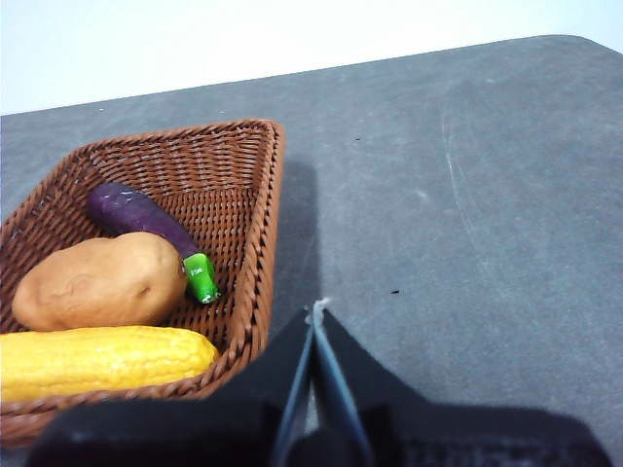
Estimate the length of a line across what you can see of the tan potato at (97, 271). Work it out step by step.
True span ≈ 5.1 cm
Opposite edges: (96, 238), (101, 325)
Span in the image = sqrt((101 - 96)^2 + (325 - 238)^2) = 87 px
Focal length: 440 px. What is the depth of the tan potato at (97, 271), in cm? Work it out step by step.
Distance = focal length * true span / span in the image = 440 * 5.1 / 87 = 25.8 cm
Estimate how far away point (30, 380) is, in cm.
20.6
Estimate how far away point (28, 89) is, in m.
0.688
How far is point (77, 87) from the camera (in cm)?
69.2
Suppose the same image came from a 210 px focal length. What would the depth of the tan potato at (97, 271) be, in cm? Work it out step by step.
Distance = focal length * true span / span in the image = 210 * 5.1 / 87 = 12.3 cm
